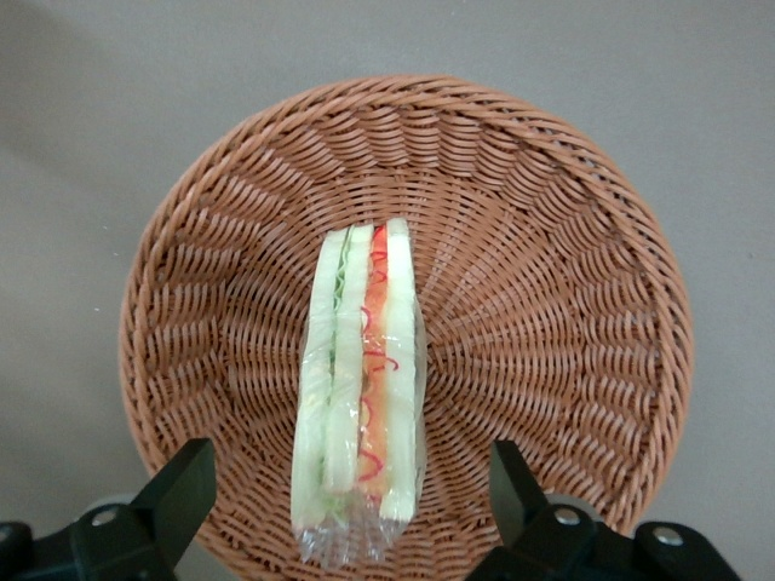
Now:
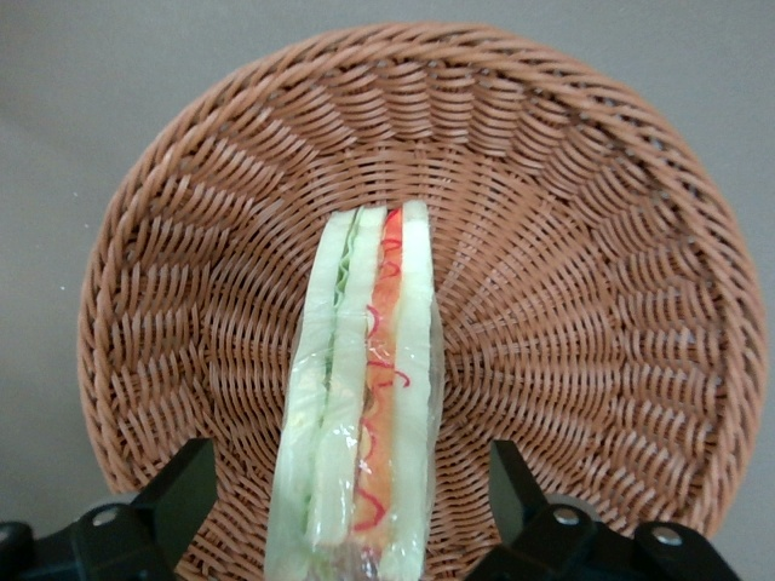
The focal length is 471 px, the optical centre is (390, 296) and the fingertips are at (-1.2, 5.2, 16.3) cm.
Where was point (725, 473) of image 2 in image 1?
[666, 429]
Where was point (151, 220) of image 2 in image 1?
[177, 247]
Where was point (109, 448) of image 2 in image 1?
[149, 441]
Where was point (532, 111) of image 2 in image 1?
[487, 140]
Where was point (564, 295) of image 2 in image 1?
[529, 291]
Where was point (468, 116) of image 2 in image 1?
[436, 146]
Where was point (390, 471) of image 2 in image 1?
[385, 435]
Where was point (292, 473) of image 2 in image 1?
[308, 441]
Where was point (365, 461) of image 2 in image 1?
[365, 427]
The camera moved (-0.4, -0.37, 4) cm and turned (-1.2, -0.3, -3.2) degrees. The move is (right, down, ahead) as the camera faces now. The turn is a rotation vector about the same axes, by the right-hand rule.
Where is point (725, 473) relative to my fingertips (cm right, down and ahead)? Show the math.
Match in image 1: (666, 429)
Lens distortion: small
With the camera's turn undone = (666, 429) rotated by (1.2, 0.3, 3.2) degrees = (660, 434)
Shift in x = 660 - 725 = -65 px
Pixels from centre = 660 - 390 = 270 px
Depth = (focal length × move right - pixels from centre × move ahead) / shift = (471 × (-0.4) - 270 × 4) / (-65) = (-188.4 - 1080) / (-65) = -1268.4 / (-65) = 19.5 cm
Right of the camera = (x - centre x) × depth / focal length = (725 - 390) × 19.5 / 471 = 13.9 cm
Down from the camera = (y - centre y) × depth / focal length = (473 - 296) × 19.5 / 471 = 7.3 cm
Offset = (right, down, depth) - fingertips = (13.9, 7.3, 19.5) - (-1.2, 5.2, 16.3) = (15.1, 2.1, 3.2) cm
Is that point where the fingertips would close? no
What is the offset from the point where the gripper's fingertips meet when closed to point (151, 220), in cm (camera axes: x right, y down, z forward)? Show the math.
Match in image 1: (177, 247)
Lens distortion: small
With the camera's turn undone = (177, 247) rotated by (1.2, 0.3, 3.2) degrees = (183, 225)
Shift in x = 183 - 151 = 32 px
Pixels from centre = 183 - 390 = -207 px
Depth = (focal length × move right - pixels from centre × move ahead) / shift = (471 × (-0.4) - (-207) × 4) / 32 = (-188.4 - (-828)) / 32 = 639.6 / 32 = 20.0 cm
Right of the camera = (x - centre x) × depth / focal length = (151 - 390) × 20.0 / 471 = -10.1 cm
Down from the camera = (y - centre y) × depth / focal length = (220 - 296) × 20.0 / 471 = -3.2 cm
Offset = (right, down, depth) - fingertips = (-10.1, -3.2, 20.0) - (-1.2, 5.2, 16.3) = (-8.9, -8.4, 3.7) cm
Is that point where the fingertips would close? no
